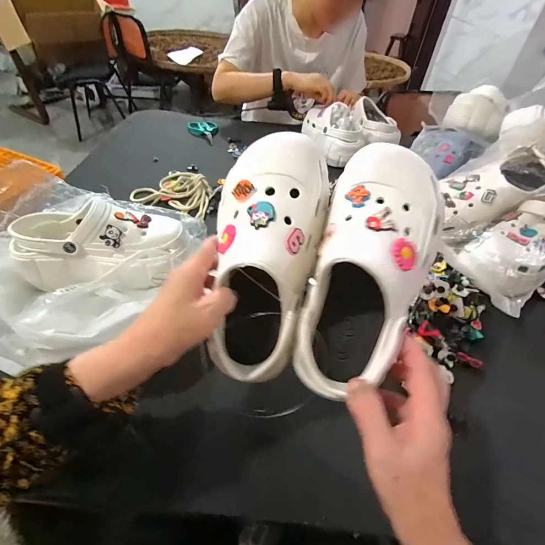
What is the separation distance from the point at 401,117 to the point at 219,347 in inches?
61.08

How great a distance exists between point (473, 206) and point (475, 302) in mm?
175

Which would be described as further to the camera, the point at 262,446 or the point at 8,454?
the point at 262,446

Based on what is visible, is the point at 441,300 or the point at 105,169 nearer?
the point at 441,300

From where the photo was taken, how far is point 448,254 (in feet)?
1.79

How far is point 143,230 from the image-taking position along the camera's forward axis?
45.8 centimetres

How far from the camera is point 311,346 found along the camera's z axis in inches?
11.40

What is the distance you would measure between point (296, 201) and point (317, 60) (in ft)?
3.25

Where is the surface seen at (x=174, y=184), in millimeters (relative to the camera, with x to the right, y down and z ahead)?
(-213, -190, 668)

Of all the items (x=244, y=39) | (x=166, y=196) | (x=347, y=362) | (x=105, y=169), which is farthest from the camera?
(x=244, y=39)

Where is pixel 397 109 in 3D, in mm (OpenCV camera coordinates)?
(584, -765, 1444)

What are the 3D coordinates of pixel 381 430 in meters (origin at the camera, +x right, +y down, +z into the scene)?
(0.082, 0.118, 0.230)

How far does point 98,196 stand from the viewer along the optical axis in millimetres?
542

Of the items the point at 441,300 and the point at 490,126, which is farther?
the point at 490,126

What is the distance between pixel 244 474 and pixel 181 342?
0.672 feet

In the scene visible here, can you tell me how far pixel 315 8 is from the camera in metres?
0.92

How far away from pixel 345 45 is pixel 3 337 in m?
1.20

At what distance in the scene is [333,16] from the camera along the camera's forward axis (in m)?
0.95

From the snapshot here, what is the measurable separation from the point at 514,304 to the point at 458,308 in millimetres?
81

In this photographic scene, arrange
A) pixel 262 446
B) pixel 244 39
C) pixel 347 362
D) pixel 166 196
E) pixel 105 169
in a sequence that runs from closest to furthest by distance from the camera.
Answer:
pixel 347 362 → pixel 262 446 → pixel 166 196 → pixel 105 169 → pixel 244 39

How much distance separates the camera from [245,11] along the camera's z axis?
894 mm

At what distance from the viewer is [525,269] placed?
1.595 feet

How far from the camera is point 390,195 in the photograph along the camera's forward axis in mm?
276
